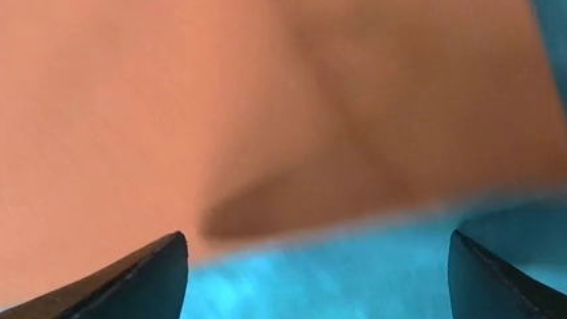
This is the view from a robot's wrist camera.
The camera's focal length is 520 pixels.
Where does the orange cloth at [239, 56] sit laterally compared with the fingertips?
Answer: 2.0 centimeters left.
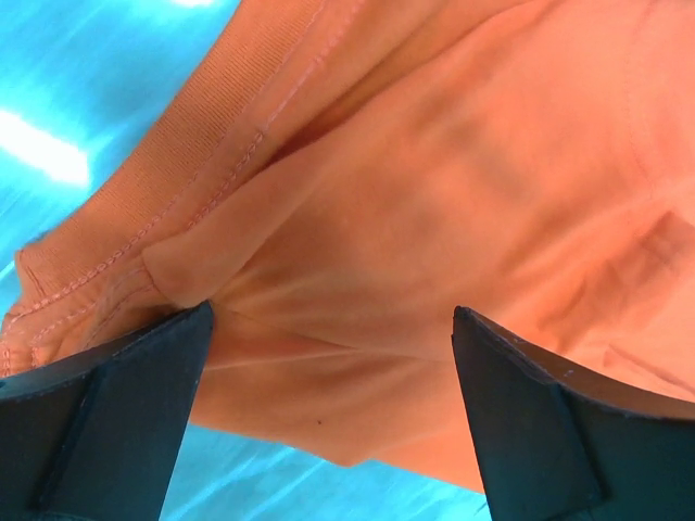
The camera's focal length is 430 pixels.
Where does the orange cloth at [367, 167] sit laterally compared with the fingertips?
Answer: 1.3 centimeters right.
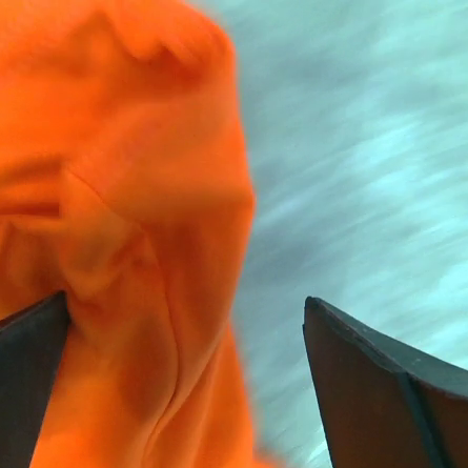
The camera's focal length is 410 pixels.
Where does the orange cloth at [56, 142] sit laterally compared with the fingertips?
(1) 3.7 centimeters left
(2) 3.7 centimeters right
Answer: (1)
